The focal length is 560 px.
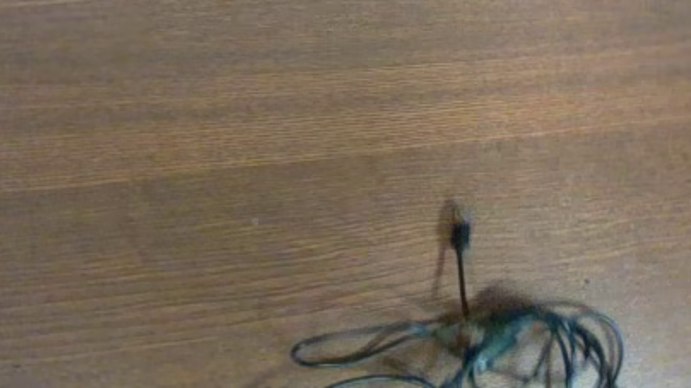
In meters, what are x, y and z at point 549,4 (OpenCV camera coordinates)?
(0.155, -0.143, 0.423)

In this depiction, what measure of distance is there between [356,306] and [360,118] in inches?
5.00

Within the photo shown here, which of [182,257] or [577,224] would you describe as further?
[577,224]

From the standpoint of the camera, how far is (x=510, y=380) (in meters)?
0.37

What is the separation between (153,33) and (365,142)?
0.15 metres

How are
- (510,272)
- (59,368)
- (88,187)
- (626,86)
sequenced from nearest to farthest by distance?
1. (59,368)
2. (88,187)
3. (510,272)
4. (626,86)

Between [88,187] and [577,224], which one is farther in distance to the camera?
[577,224]

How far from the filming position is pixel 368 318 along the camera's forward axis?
359 millimetres

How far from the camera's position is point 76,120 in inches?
14.00

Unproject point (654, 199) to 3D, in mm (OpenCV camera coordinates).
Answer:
(233, 4, 407)

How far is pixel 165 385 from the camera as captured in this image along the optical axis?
1.095 ft

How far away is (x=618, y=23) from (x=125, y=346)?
42.2 centimetres

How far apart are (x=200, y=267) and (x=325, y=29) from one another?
0.18 metres

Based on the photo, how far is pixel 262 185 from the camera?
36.5cm

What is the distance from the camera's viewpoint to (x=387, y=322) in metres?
0.36

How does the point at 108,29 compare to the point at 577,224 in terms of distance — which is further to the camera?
the point at 577,224

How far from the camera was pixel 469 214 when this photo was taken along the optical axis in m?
0.38

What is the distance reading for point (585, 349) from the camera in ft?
1.24

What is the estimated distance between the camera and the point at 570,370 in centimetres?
37.3

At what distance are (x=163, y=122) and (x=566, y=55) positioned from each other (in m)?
0.29

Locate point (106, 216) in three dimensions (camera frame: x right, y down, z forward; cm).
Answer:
(-14.7, 1.4, 34.8)

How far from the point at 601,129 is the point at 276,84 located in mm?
241

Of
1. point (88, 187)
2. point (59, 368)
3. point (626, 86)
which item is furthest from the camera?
point (626, 86)
